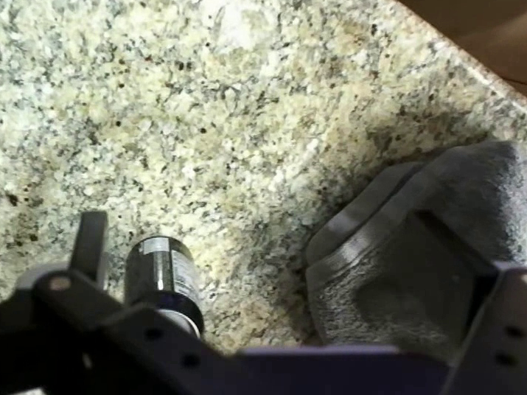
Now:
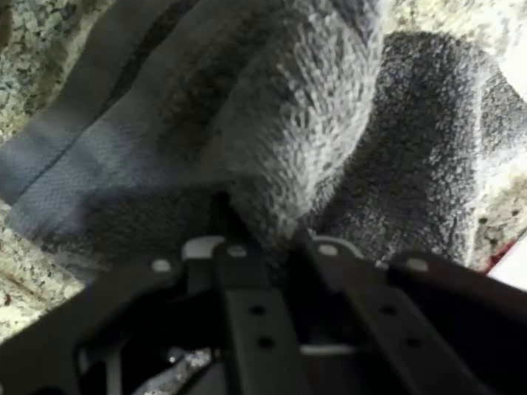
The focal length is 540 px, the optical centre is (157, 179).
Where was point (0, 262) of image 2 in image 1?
out of view
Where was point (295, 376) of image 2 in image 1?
on the gripper
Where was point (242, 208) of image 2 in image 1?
moved
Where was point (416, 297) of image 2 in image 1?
on the gripper
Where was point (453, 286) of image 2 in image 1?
on the gripper
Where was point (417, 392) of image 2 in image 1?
on the gripper
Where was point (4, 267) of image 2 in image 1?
out of view
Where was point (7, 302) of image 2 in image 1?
out of view
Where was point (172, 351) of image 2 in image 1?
on the gripper
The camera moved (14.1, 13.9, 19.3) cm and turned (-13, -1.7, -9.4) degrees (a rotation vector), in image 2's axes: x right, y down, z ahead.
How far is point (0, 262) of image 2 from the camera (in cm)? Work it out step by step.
Match in image 1: out of view, so can't triangulate
Estimated depth ≈ 39.7 cm
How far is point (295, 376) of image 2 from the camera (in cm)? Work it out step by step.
Match in image 1: it moves with the camera, so can't triangulate
Estimated depth ≈ 7.9 cm
